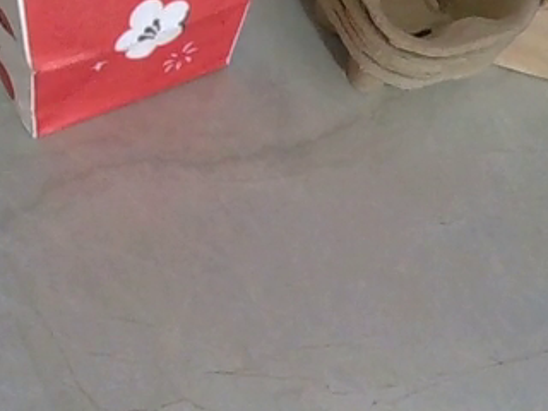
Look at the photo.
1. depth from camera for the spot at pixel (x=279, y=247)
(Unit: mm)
337 millimeters
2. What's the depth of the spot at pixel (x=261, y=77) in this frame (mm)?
375 millimeters
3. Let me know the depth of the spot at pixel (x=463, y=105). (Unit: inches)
16.1 inches
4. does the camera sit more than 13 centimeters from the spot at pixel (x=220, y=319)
yes
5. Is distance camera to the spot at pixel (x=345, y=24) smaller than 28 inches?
yes
